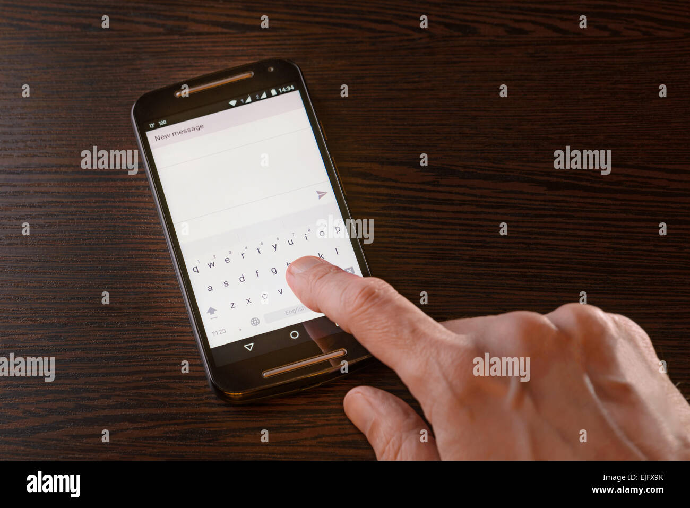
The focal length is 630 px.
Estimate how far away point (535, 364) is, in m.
0.201
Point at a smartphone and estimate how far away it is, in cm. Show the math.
Pixel: (250, 225)
Edge pixels: (217, 73), (283, 393)
Span in pixels = √((283 − 217)² + (393 − 73)²) = 327 px
Physical span ≈ 13.4 cm
Distance = focal length × physical span / span in pixels = 630 × 13.4 / 327 = 25.8 cm
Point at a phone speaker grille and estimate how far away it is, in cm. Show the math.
Pixel: (214, 83)
Edge pixels: (174, 94), (253, 73)
Span in pixels = √((253 − 174)² + (94 − 73)²) = 82 px
Physical span ≈ 3.4 cm
Distance = focal length × physical span / span in pixels = 630 × 3.4 / 82 = 26.1 cm
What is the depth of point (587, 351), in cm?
21.1
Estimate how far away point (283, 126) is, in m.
0.262
